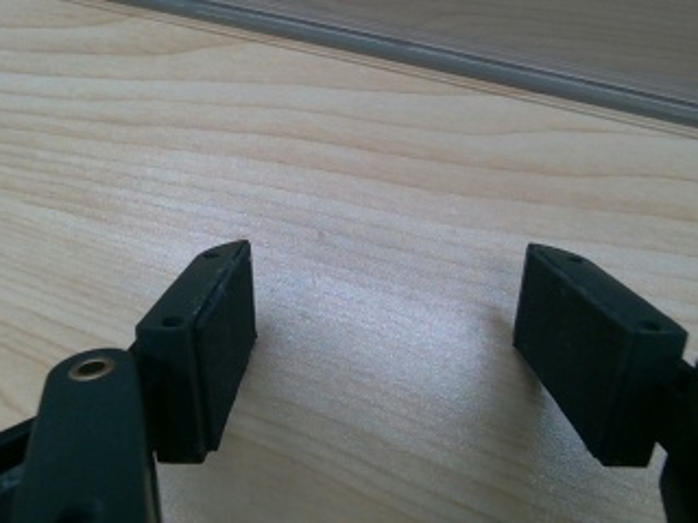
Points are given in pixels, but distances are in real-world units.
Q: Let me check the distance from the spot at (395,345) to the spot at (644,273). Roughly is fine.
A: Roughly 0.07 m.
Q: Is the spot at (367,57) located more distant from the camera compared to the spot at (644,273)?
A: yes
Q: Need the closer of the spot at (81,293) and the spot at (432,22) to the camera.
A: That's the spot at (81,293).
Q: I need to know if the spot at (350,280) is closer than 0.2 m to the camera.
A: yes
Q: Compute the depth of the spot at (395,345) in camera coordinates. Roughly is fine.
A: It's about 0.11 m away.
Q: Could you work out the distance between the spot at (81,293) and the spot at (467,338)? Roughly is fine.
A: About 0.09 m apart.
Q: need distance the spot at (432,22) to the spot at (367,57)
Roughly is fine.
A: Just about 0.03 m.
